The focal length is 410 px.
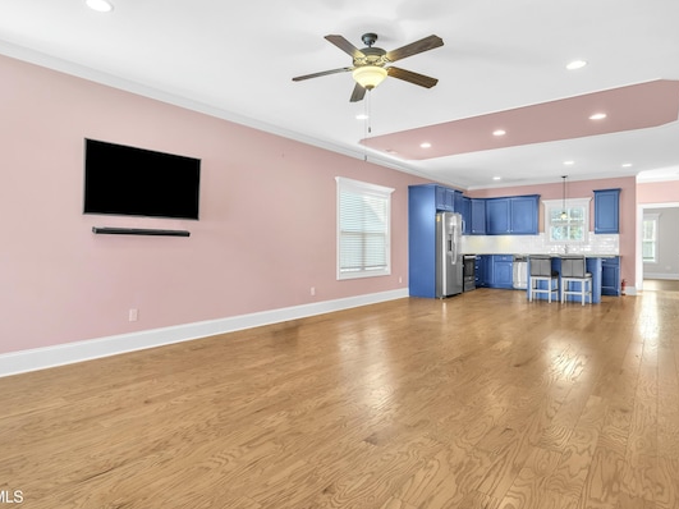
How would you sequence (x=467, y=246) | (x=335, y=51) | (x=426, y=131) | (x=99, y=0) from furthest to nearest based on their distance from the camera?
(x=467, y=246)
(x=426, y=131)
(x=335, y=51)
(x=99, y=0)

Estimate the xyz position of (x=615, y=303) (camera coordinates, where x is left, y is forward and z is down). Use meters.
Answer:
(-5.15, 7.95, 0.92)

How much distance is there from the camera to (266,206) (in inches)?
216

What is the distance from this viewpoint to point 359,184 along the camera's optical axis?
7.27 metres

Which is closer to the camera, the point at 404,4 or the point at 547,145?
the point at 404,4

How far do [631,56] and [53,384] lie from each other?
5544 millimetres

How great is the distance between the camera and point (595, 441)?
92.0 inches

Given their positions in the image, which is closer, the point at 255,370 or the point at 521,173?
the point at 255,370

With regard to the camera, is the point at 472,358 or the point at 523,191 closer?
the point at 472,358

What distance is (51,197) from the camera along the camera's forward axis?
349 centimetres

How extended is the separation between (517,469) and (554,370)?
1.91m

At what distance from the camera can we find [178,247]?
4.48 meters

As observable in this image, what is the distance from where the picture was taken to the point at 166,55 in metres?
3.51

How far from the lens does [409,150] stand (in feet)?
23.6

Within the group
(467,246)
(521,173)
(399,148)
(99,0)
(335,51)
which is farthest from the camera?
(467,246)

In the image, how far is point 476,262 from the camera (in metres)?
10.5

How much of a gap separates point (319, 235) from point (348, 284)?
112 centimetres

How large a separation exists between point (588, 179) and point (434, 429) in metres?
9.49

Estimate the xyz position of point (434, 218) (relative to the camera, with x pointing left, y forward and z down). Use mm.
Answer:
(-1907, 8394, -744)

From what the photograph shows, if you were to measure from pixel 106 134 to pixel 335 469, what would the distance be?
3.68 meters

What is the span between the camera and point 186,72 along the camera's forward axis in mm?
3849

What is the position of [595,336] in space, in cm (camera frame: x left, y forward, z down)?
(-302, 502, 98)

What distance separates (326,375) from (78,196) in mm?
2819
